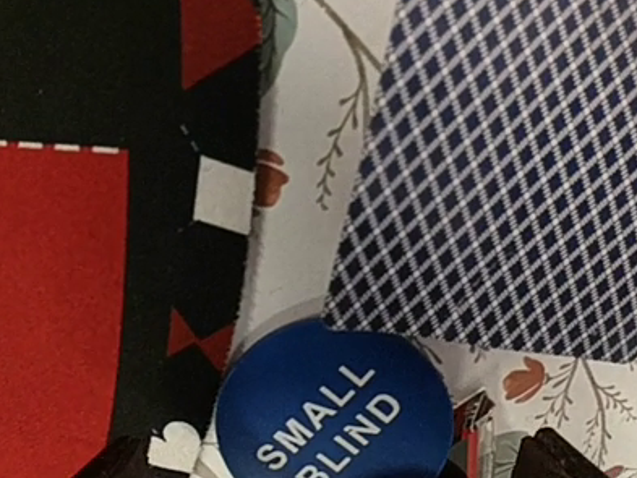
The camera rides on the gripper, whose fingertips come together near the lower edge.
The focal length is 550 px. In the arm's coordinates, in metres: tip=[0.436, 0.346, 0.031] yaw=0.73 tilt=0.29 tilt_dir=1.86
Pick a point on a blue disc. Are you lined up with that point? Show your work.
Blue disc: at (333, 420)
Going straight down, the gripper lands at: (327, 436)
Error right in the image ≈ 0.001 m
Error up in the image ≈ 0.003 m
Image right, in the arm's axes = (cos(yaw), sin(yaw)) = (cos(0.73), sin(0.73)) = (0.745, 0.667)
Image up, in the arm's axes = (-sin(yaw), cos(yaw)) = (-0.667, 0.745)
Move = error right × image right + error up × image up = 0.001 × (0.745, 0.667) + 0.003 × (-0.667, 0.745) = (-0.001, 0.003) m
New position = tip + move = (0.436, 0.346) + (-0.001, 0.003) = (0.435, 0.349) m
Length of the move = √((-0.001)² + 0.003²) = 0.003 m
Lined up (within 0.02 m)? 0.003 < 0.02, so yes
